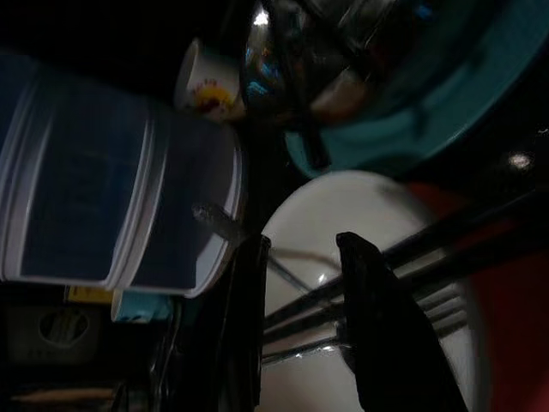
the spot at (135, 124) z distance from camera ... 332 millimetres.
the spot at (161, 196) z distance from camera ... 327 millimetres.
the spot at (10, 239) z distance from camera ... 275 millimetres.
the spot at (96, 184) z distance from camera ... 311 millimetres.
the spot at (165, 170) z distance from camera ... 328 millimetres.
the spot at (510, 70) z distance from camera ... 142 millimetres.
